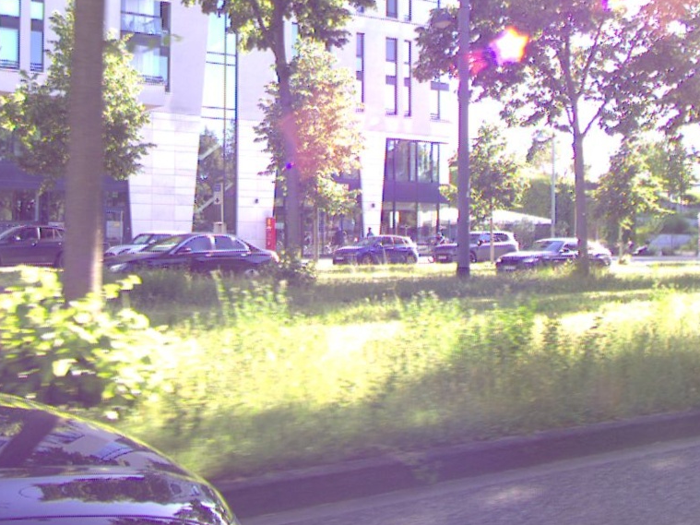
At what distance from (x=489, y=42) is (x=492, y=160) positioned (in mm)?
15282

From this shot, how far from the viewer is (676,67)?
1066 inches

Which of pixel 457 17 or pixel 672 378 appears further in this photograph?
pixel 457 17

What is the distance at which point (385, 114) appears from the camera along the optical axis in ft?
183

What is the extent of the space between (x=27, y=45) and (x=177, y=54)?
9.17 m

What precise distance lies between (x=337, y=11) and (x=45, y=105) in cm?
1115

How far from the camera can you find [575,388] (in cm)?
691

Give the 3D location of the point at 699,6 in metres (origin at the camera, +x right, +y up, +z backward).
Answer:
(8.95, 6.46, -25.26)

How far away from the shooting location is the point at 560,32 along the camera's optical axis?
26693 millimetres

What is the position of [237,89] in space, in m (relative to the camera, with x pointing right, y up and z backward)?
(-6.15, 9.10, -48.84)

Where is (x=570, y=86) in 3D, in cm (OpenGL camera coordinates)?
(611, 486, -2695)

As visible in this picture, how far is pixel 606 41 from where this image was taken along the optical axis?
26873mm

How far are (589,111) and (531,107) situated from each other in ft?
5.08

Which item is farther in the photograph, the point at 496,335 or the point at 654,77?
the point at 654,77

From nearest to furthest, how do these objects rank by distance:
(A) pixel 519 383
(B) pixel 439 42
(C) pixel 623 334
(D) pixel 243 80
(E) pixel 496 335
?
1. (A) pixel 519 383
2. (E) pixel 496 335
3. (C) pixel 623 334
4. (B) pixel 439 42
5. (D) pixel 243 80

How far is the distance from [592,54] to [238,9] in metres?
12.0

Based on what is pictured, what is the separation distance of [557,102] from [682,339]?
22.1 m

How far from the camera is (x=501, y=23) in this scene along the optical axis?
2498cm

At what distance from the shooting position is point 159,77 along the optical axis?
4329cm

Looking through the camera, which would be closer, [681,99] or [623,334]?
[623,334]

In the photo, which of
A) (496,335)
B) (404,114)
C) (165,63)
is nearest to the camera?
(496,335)

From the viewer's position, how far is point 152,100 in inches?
1784

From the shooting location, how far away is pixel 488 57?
24.8 meters
